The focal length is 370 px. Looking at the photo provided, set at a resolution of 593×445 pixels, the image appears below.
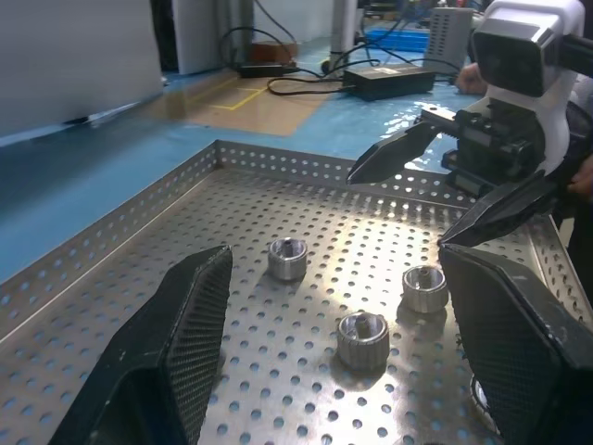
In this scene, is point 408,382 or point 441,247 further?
point 408,382

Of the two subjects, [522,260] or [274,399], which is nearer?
[274,399]

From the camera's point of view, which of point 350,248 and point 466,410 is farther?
point 350,248

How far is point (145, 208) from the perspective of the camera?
0.395 meters

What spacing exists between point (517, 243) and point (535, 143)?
185mm

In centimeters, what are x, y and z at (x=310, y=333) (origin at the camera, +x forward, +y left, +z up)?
(28.4, -1.2, -8.6)

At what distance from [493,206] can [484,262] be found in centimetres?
13.2

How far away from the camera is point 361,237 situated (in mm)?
388

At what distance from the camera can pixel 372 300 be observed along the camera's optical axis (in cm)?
31.1

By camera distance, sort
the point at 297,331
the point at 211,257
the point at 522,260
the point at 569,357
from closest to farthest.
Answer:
1. the point at 569,357
2. the point at 211,257
3. the point at 297,331
4. the point at 522,260

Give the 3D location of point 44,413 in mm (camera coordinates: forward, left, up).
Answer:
(234, 164, -124)

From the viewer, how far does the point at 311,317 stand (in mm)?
298

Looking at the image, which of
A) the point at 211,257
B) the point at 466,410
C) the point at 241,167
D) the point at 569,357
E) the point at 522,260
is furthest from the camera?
the point at 241,167

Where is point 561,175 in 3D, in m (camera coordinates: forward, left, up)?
(0.214, -0.160, 0.029)

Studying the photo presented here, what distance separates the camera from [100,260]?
1.139ft

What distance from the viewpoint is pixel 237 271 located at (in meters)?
0.345

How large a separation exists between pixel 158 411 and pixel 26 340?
0.287m

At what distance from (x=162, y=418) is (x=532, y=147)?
0.804 ft

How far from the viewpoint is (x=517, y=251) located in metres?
0.361

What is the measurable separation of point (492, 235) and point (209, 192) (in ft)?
1.138

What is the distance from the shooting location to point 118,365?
0.060m

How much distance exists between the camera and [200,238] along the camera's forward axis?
1.269 ft

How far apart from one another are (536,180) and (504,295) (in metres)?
0.177
